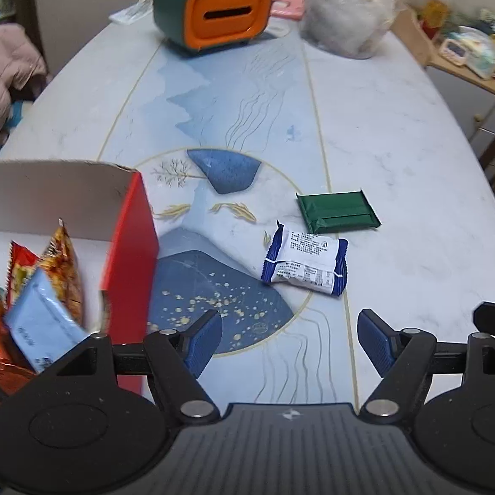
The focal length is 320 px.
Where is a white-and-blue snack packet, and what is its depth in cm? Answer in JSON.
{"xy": [305, 264], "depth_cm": 29.8}
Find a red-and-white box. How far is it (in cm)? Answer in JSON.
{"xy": [129, 246], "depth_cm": 19.7}
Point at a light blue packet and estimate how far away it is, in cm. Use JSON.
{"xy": [43, 326], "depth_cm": 16.2}
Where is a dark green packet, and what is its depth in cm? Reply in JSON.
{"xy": [338, 211], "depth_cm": 34.9}
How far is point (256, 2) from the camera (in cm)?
46.0
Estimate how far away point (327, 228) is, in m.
0.34
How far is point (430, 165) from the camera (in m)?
0.45
